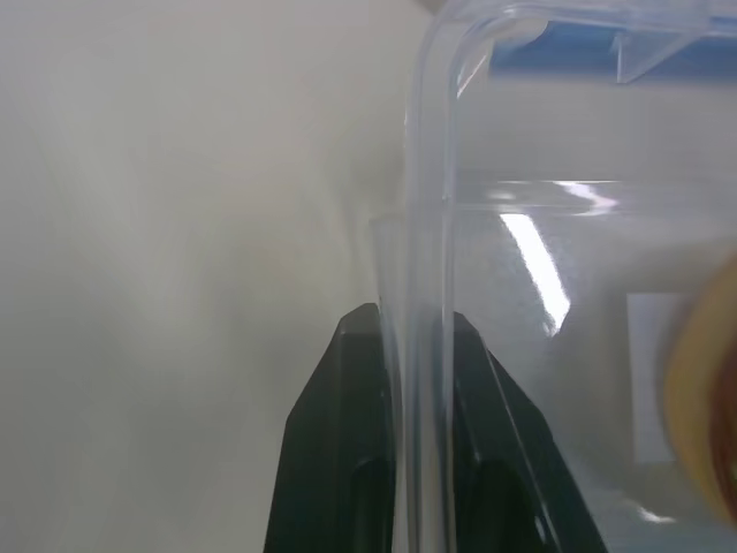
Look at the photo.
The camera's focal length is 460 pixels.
Estimate depth: pixel x=293, y=177.
A) 46.6 cm
B) 24.6 cm
C) 12.9 cm
-> C) 12.9 cm
Which has the lower depth value, pixel x=348, y=349 or pixel x=539, y=328?
A) pixel x=348, y=349
B) pixel x=539, y=328
-> A) pixel x=348, y=349
Work out how far pixel x=147, y=327 is from the camera's viewpoint.
A) 8.0 cm
B) 11.2 cm
C) 5.7 cm
-> B) 11.2 cm
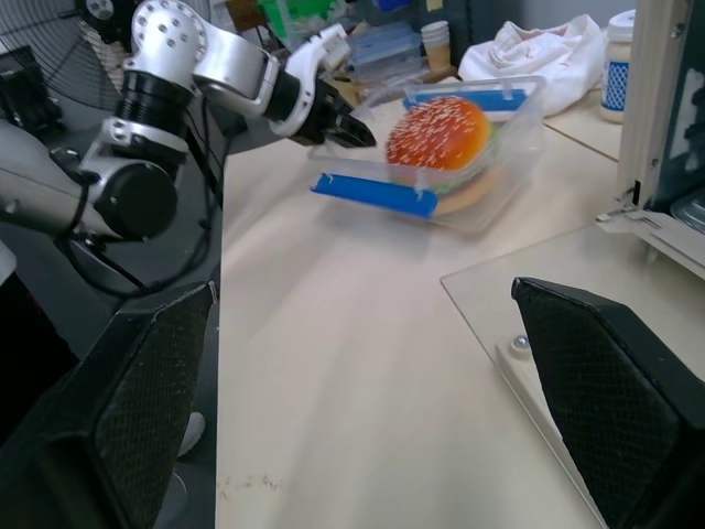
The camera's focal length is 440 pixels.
Estimate depth: pixel x=636, y=408.
A) 6.2 cm
B) 8.9 cm
C) 4.4 cm
D) 3.1 cm
-> A) 6.2 cm
Which has the lower depth value, pixel x=654, y=120 or pixel x=83, y=179?
A) pixel x=83, y=179
B) pixel x=654, y=120
-> B) pixel x=654, y=120
Work out how far pixel x=300, y=352 is from the camera's viewpoint.
A) 54.7 cm
B) 10.3 cm
C) 31.4 cm
D) 18.0 cm
-> C) 31.4 cm
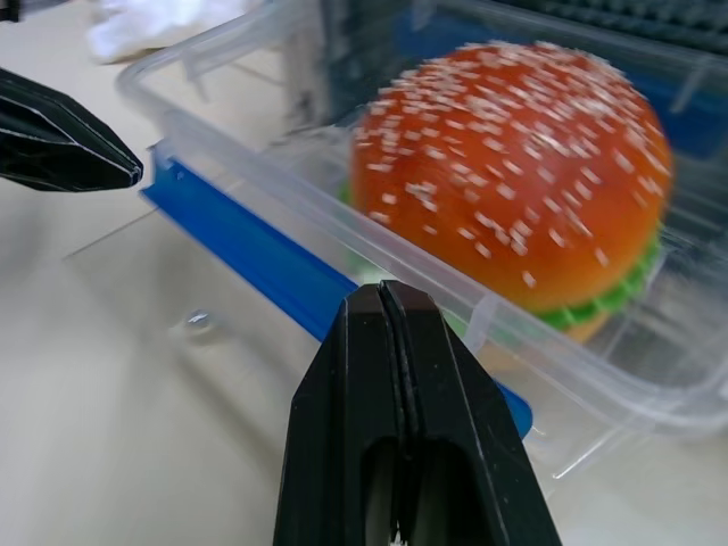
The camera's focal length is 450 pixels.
Estimate depth: pixel x=164, y=430.
A) 8.2 cm
B) 16.6 cm
-> B) 16.6 cm
Which has the lower depth value, pixel x=477, y=47 or pixel x=519, y=261?
A) pixel x=519, y=261
B) pixel x=477, y=47
-> A) pixel x=519, y=261
Work out how far pixel x=526, y=142 is from the camera's viewpoint.
A) 26.8 cm
B) 12.2 cm
-> B) 12.2 cm
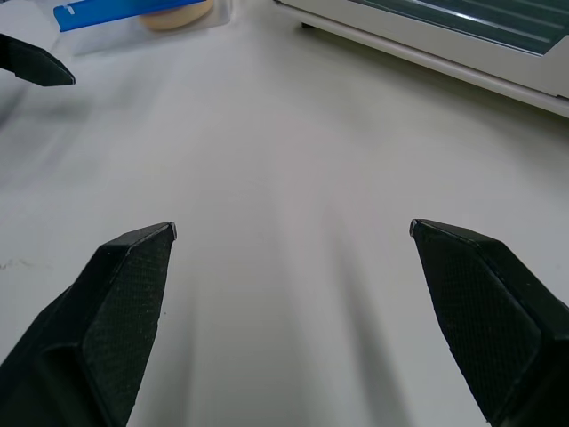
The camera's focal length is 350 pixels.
Estimate depth: pixel x=127, y=49.
A) 18.7 cm
B) 9.4 cm
C) 37.2 cm
-> C) 37.2 cm
Which has the lower depth value, pixel x=291, y=281 or pixel x=372, y=97?
A) pixel x=291, y=281
B) pixel x=372, y=97
-> A) pixel x=291, y=281
Work out how far pixel x=442, y=301 is from the camera's viewpoint.
A) 8.6 cm
B) 3.0 cm
C) 5.0 cm
-> A) 8.6 cm
